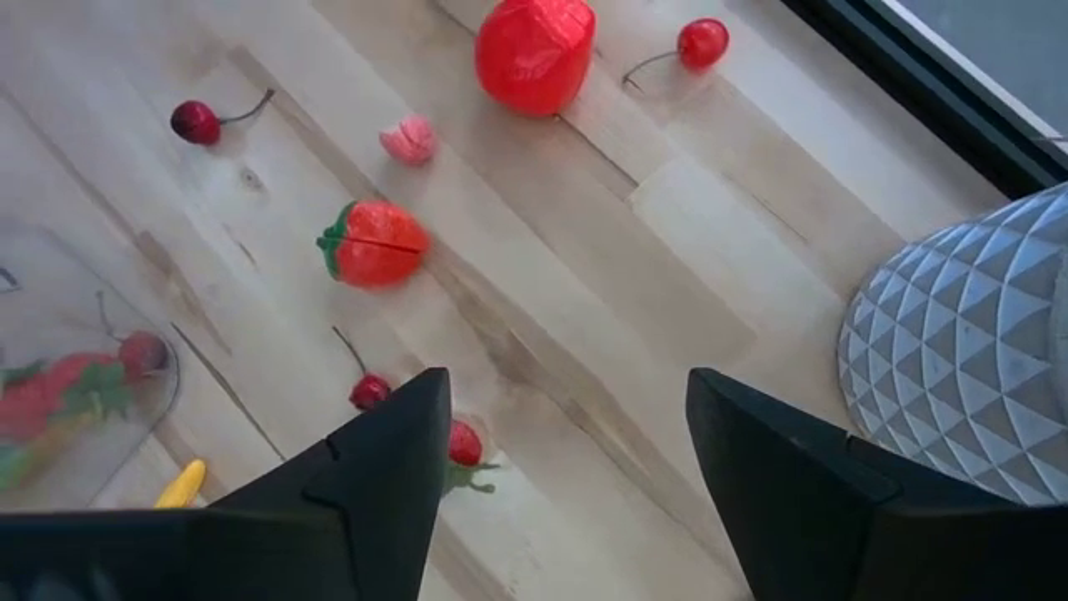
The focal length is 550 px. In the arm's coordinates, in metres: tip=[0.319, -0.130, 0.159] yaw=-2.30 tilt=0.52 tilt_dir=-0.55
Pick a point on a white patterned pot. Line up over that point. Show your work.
White patterned pot: at (977, 358)
Spot straight below the gripper: (585, 385)
Gap right in the picture ≈ 0.124 m
Gap up in the picture ≈ 0.010 m
Picture right, in the arm's axes = (cos(yaw), sin(yaw)) = (cos(-2.30), sin(-2.30)) = (-0.666, -0.746)
Picture up, in the arm's axes = (-sin(yaw), cos(yaw)) = (0.746, -0.666)
Move = gap right × picture right + gap up × picture up = 0.124 × (-0.666, -0.746) + 0.010 × (0.746, -0.666) = (-0.075, -0.099) m
New position = tip + move = (0.319, -0.130) + (-0.075, -0.099) = (0.244, -0.229) m
Length of the move = √((-0.075)² + (-0.099)²) = 0.124 m
Lined up before moving (within 0.02 m)? 0.124 ≥ 0.02, so no
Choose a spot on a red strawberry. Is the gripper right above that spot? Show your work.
Red strawberry: at (376, 244)
Spot straight below the gripper: (585, 385)
Gap right in the picture ≈ -0.095 m
Gap up in the picture ≈ 0.064 m
Picture right, in the arm's axes = (cos(yaw), sin(yaw)) = (cos(-2.30), sin(-2.30)) = (-0.666, -0.746)
Picture up, in the arm's axes = (-sin(yaw), cos(yaw)) = (0.746, -0.666)
Move = gap right × picture right + gap up × picture up = -0.095 × (-0.666, -0.746) + 0.064 × (0.746, -0.666) = (0.111, 0.028) m
New position = tip + move = (0.319, -0.130) + (0.111, 0.028) = (0.430, -0.102) m
Length of the move = √(0.111² + 0.028²) = 0.114 m
Lined up (within 0.02 m)? 0.114 ≥ 0.02, so no
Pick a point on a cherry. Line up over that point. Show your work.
Cherry: at (194, 121)
Spot straight below the gripper: (585, 385)
Gap right in the picture ≈ -0.205 m
Gap up in the picture ≈ 0.138 m
Picture right, in the arm's axes = (cos(yaw), sin(yaw)) = (cos(-2.30), sin(-2.30)) = (-0.666, -0.746)
Picture up, in the arm's axes = (-sin(yaw), cos(yaw)) = (0.746, -0.666)
Move = gap right × picture right + gap up × picture up = -0.205 × (-0.666, -0.746) + 0.138 × (0.746, -0.666) = (0.239, 0.061) m
New position = tip + move = (0.319, -0.130) + (0.239, 0.061) = (0.558, -0.069) m
Length of the move = √(0.239² + 0.061²) = 0.247 m
Lined up before moving (within 0.02 m)? 0.247 ≥ 0.02, so no
